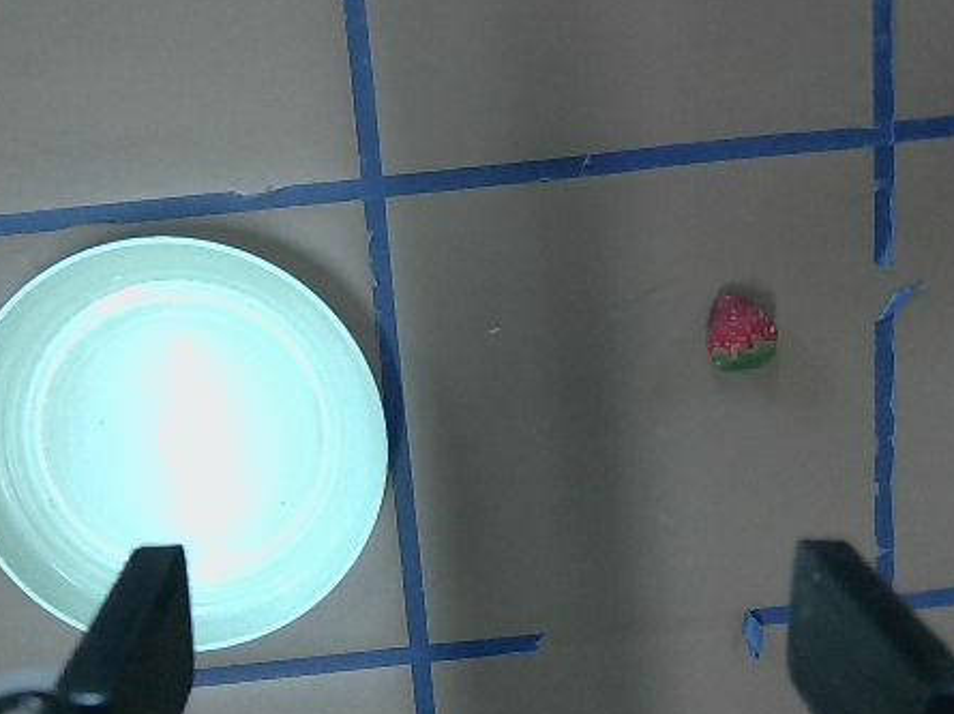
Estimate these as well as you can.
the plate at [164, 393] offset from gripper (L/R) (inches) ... left by 5.4
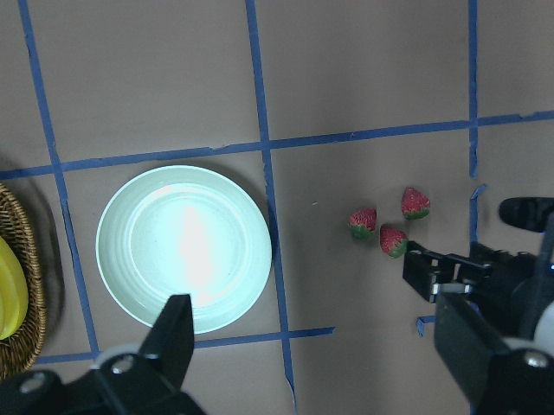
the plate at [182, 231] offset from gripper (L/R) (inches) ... left by 5.4
